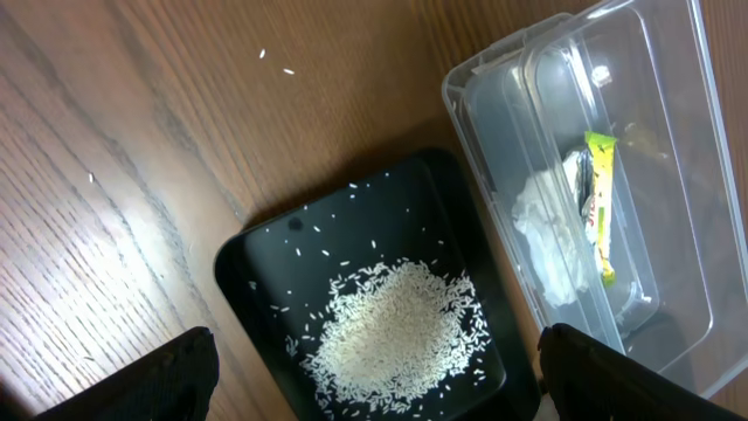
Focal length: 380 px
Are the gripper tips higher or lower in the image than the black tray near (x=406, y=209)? Lower.
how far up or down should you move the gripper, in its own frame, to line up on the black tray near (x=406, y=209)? Down by 6.7cm.
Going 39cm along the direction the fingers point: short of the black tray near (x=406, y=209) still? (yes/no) No.
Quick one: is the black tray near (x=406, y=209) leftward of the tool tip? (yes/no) No.
